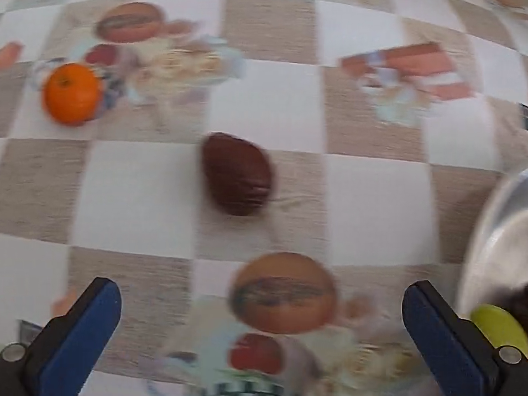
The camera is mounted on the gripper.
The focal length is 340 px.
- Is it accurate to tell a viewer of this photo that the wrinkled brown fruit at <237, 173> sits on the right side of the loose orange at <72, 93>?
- Yes.
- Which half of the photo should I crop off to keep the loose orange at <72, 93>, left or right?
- Right.
